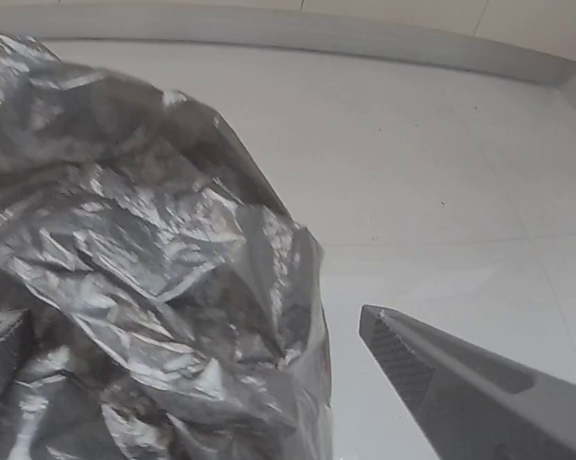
Question: Checking: how far is the spot at pixel (375, 31) from my camera right now?
Answer: 25.6 inches

Question: is the camera less than 13 inches away from the spot at pixel (449, 247)
(Y/N)
Answer: N

Question: Under 7 inches from the camera, the spot at pixel (363, 278)? (Y/N)
Answer: N

Question: How far from the camera would you say the spot at pixel (461, 246) is?
Answer: 18.9 inches

Question: How far is the spot at pixel (192, 77) from where the picture was taken?
Answer: 22.2 inches

Question: The spot at pixel (261, 126) — depth?
Answer: 20.8 inches

Question: Range to the spot at pixel (296, 201)?
Answer: 18.2 inches

